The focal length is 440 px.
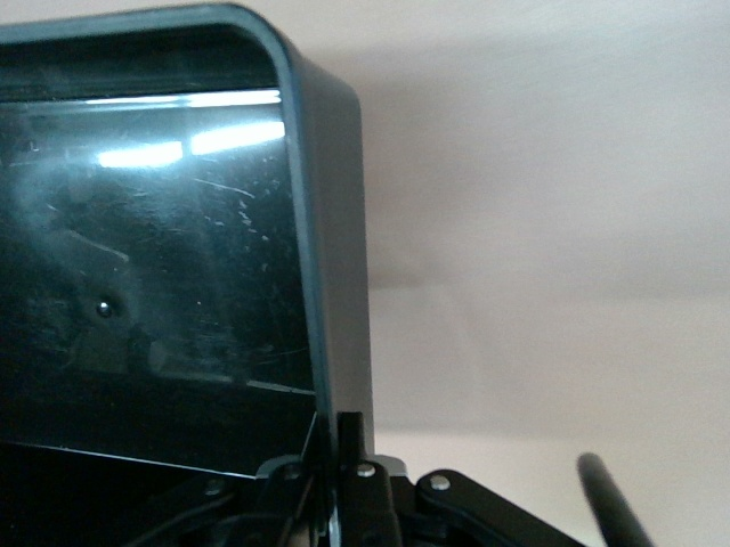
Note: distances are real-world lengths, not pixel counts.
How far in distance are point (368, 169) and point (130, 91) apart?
0.124 metres

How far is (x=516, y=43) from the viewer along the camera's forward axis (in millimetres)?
221

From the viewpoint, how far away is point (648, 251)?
258 millimetres

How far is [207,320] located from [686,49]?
0.274 m

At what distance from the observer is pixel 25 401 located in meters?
0.268

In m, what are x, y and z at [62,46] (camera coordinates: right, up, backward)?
(-0.078, 0.058, -0.111)

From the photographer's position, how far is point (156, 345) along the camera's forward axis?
9.45 inches

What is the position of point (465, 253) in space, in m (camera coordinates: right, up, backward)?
(0.060, 0.013, -0.273)

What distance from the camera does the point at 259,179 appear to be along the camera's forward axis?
0.199m

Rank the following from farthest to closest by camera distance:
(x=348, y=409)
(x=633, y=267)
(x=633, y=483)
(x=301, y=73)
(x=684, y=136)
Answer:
(x=633, y=483) > (x=633, y=267) > (x=684, y=136) > (x=348, y=409) > (x=301, y=73)

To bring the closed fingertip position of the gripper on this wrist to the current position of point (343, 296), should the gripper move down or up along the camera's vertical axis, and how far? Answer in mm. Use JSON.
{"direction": "up", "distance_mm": 54}

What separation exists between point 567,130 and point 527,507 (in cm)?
29.7

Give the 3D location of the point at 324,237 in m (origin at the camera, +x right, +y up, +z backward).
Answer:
(-0.010, 0.009, -0.106)

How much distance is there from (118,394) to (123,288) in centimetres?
6.9

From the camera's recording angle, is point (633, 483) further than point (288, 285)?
Yes

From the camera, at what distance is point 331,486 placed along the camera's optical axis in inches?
5.00

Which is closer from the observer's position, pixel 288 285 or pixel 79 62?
pixel 79 62

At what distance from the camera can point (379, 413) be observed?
33.7 cm

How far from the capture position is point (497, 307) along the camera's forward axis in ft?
0.939

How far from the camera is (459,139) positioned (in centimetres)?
24.4

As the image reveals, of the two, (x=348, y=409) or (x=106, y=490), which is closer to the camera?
(x=348, y=409)

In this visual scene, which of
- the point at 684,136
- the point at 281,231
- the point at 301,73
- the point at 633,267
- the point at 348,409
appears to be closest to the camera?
the point at 301,73

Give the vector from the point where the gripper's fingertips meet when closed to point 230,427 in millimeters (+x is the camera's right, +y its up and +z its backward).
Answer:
(-66, -26, -83)

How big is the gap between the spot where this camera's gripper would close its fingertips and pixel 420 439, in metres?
0.200

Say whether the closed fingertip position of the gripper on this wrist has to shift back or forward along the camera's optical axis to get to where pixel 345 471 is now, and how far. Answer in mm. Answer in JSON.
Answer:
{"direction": "back", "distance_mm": 44}

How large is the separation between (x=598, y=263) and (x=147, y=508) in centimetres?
25.9

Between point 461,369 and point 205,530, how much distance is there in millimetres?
233
